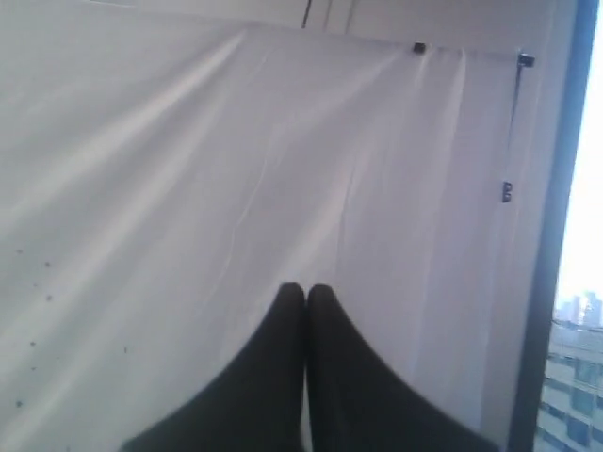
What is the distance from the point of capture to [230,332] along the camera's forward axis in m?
0.743
